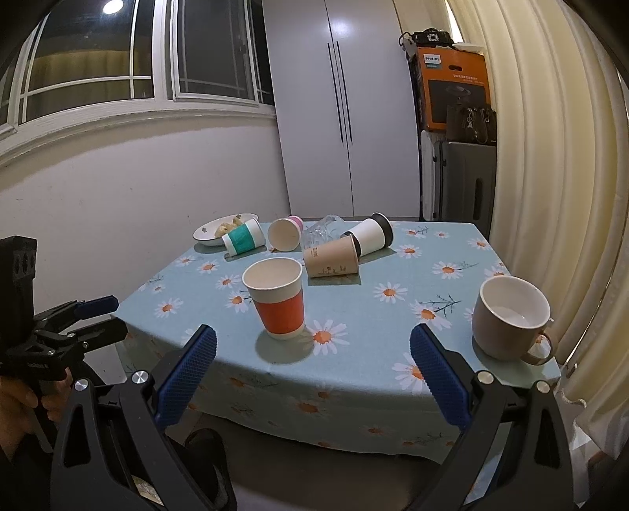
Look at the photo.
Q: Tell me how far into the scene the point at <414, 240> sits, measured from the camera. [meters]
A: Around 0.515 m
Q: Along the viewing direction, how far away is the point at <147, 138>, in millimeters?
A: Around 675 mm
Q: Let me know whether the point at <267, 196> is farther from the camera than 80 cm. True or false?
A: True
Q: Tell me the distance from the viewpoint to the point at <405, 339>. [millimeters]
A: Around 277 mm
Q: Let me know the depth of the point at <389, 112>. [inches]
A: Around 53.2 in
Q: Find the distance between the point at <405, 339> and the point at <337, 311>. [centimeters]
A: Around 11.0 cm
